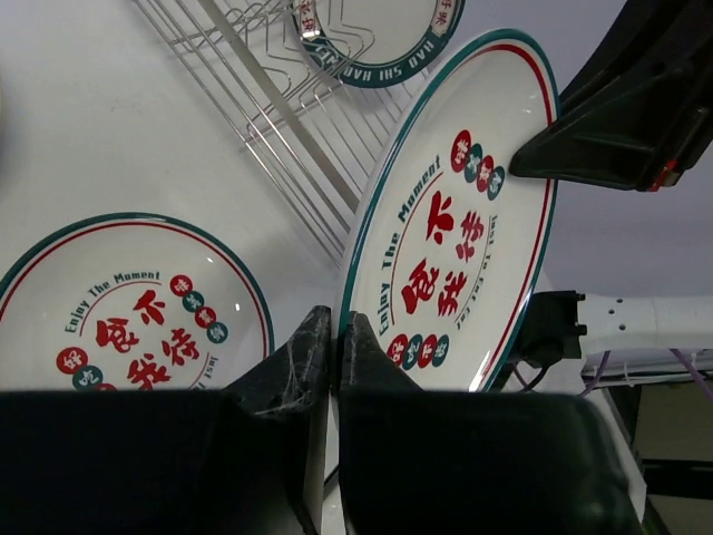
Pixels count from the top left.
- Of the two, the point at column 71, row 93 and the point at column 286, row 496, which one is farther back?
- The point at column 71, row 93.
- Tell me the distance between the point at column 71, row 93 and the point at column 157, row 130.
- 68 mm.
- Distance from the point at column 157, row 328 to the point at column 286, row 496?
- 315 mm.
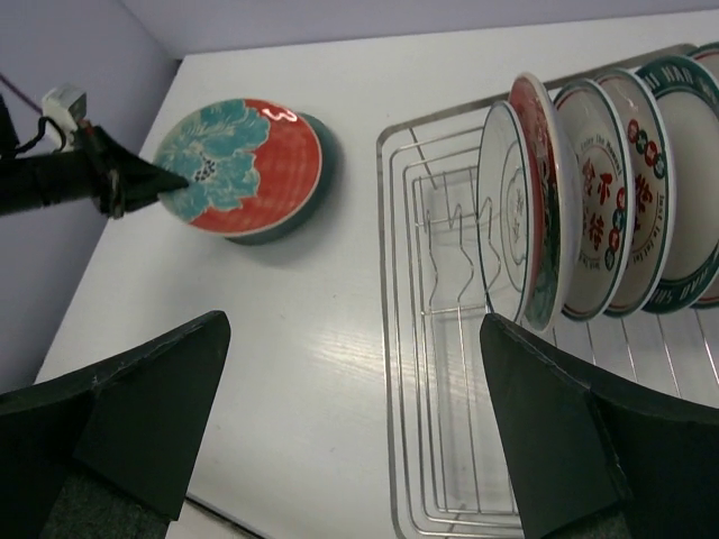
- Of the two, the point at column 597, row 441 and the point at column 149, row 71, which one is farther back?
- The point at column 149, row 71.
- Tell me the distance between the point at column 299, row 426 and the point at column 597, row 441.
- 483 mm.
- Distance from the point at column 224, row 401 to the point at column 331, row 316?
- 180 mm.
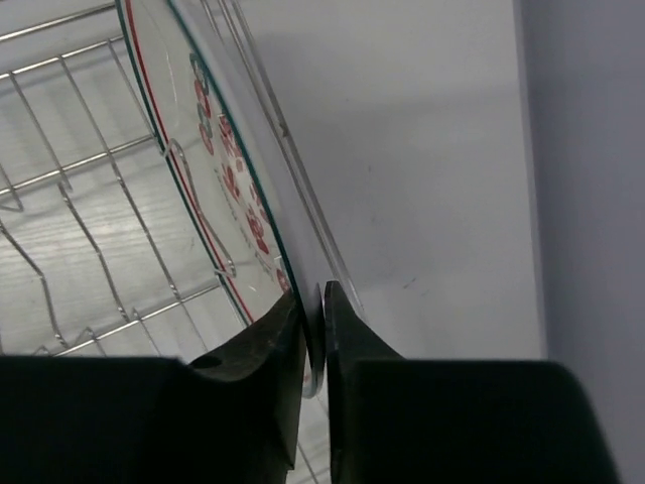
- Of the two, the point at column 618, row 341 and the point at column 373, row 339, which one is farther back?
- The point at column 618, row 341.
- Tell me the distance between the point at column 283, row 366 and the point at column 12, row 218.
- 268 mm.
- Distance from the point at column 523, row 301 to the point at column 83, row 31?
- 403 mm.
